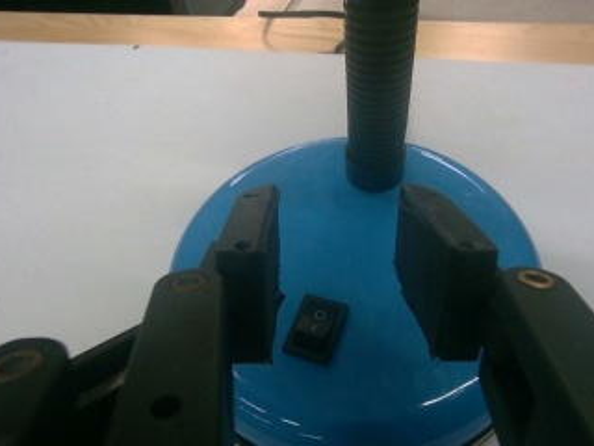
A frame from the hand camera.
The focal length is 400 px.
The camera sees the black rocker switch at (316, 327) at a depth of 13 cm.
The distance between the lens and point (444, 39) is 37 cm.
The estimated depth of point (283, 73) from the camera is 28 cm.
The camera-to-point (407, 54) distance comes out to 13 cm.
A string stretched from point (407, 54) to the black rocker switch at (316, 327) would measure 10 cm.
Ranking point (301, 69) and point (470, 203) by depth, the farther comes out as point (301, 69).
